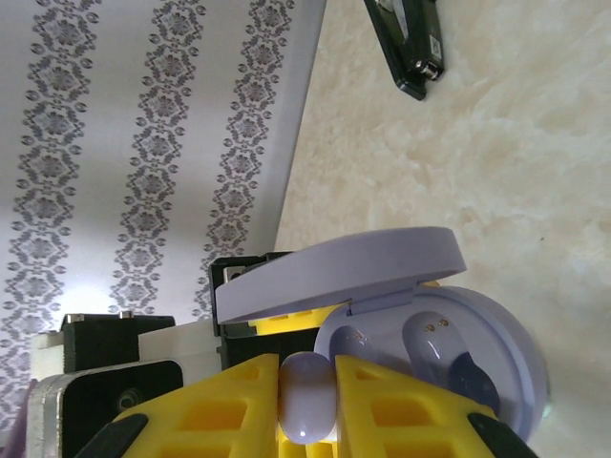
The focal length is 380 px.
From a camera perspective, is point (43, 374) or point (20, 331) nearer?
point (43, 374)

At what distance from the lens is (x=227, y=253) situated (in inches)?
25.68

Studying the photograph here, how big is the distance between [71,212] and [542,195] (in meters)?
0.579

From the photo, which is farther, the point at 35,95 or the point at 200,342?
the point at 35,95

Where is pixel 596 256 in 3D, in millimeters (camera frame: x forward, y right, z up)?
(207, 162, -13)

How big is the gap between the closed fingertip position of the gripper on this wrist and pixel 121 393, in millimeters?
63

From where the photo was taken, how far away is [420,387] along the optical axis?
0.237 feet

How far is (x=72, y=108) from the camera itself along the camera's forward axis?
0.515 m

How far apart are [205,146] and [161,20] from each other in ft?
0.611

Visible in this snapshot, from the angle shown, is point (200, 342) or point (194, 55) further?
point (194, 55)

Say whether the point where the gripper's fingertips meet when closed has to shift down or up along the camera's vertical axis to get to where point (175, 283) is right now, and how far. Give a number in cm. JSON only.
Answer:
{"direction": "down", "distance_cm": 5.0}

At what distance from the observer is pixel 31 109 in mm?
496

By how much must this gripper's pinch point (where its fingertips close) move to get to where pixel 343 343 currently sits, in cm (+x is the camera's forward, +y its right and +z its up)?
(0.8, 0.9, 0.6)

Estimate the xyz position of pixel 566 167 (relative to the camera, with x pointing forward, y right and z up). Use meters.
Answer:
(0.227, 0.159, 0.040)

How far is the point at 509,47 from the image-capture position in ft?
0.899

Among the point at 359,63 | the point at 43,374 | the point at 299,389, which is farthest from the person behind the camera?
the point at 359,63

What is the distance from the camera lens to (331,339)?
103 millimetres

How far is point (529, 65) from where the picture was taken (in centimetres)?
25.7

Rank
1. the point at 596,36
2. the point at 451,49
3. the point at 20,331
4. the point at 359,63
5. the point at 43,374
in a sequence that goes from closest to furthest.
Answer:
the point at 43,374
the point at 596,36
the point at 451,49
the point at 359,63
the point at 20,331

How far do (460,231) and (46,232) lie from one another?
1.803 feet

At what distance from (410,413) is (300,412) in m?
0.024

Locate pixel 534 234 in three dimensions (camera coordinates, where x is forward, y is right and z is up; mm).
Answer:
(240, 147, -1)

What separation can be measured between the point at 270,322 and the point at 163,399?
0.185 ft

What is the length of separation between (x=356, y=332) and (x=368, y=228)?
30.9 cm

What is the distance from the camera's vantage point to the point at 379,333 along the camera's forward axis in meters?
0.091

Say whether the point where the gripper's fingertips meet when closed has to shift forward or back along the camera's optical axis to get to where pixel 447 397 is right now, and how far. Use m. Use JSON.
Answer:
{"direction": "back", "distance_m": 0.025}

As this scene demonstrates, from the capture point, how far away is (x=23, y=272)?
1.747 ft
